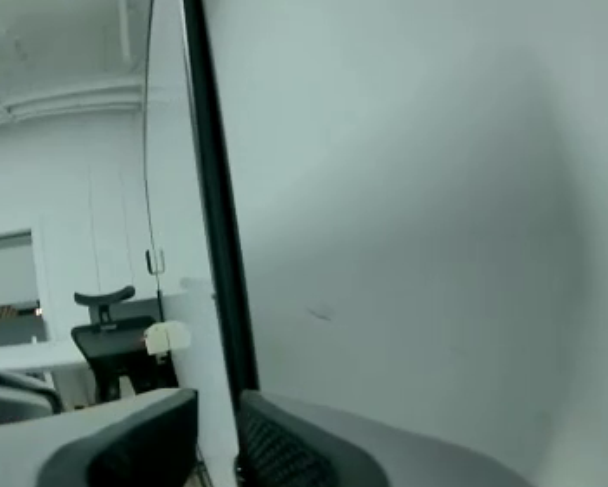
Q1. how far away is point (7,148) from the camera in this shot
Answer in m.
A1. Around 1.313 m.

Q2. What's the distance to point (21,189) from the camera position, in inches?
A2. Estimated at 55.2 in.

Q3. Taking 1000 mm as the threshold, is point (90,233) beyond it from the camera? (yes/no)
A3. yes

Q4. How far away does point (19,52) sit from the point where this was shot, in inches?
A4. About 48.5 in from the camera.

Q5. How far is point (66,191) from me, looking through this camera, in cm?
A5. Close to 167.2 cm.

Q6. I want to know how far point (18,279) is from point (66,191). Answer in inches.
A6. About 36.4 in apart.

